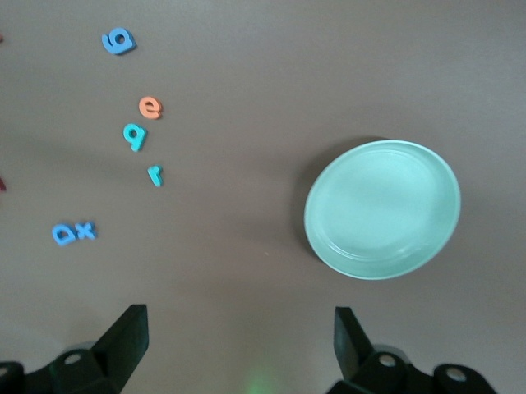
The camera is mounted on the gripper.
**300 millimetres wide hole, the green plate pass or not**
yep

